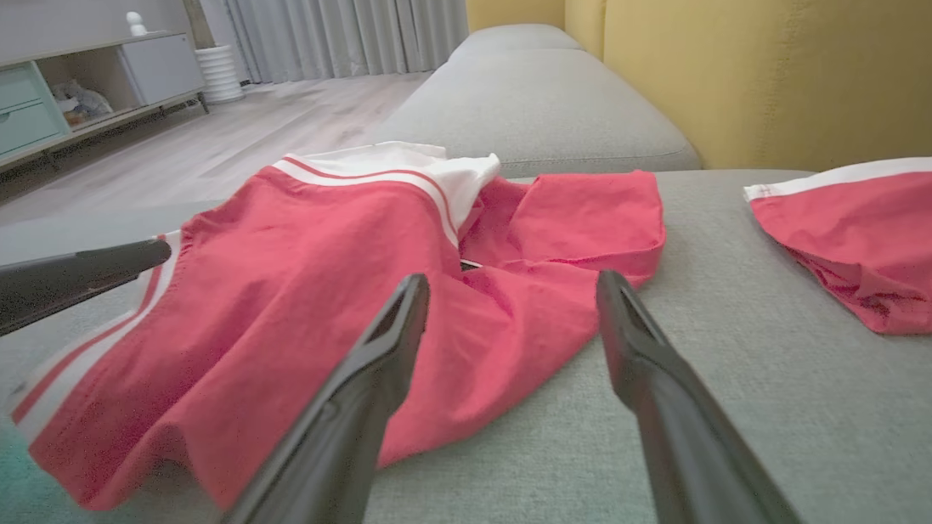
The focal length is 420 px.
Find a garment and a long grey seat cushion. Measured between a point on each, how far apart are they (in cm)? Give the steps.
Garment: pixel (205, 399), depth ≈ 15.4 cm
Long grey seat cushion: pixel (537, 106), depth ≈ 71.9 cm
Difference in the image plane ≈ 34.8 cm
Depth difference = 71.9 − 15.4 = 56.5 cm
Total distance = √(difference in the image plane² + depth difference²) = √(34.8² + 56.5²) = 66.4 cm
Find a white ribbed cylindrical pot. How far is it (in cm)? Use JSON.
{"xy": [212, 58], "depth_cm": 273.6}
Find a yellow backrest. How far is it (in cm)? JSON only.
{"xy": [809, 28], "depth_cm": 45.8}
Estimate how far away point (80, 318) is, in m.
0.260
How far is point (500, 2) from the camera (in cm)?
247.7
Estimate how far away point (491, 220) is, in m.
0.306
